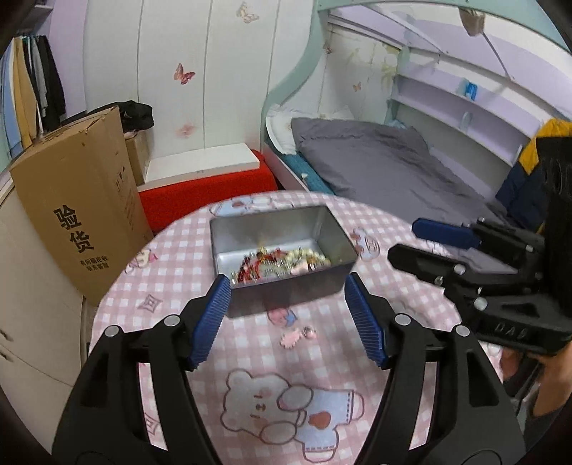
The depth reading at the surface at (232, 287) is 7 inches.
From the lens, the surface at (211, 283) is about 10 inches away.
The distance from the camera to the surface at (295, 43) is 41 inches.
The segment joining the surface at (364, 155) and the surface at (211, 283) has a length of 42 inches.
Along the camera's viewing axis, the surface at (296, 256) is 11 inches out.
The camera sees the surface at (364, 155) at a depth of 43 inches.
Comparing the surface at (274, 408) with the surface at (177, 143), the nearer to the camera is the surface at (274, 408).
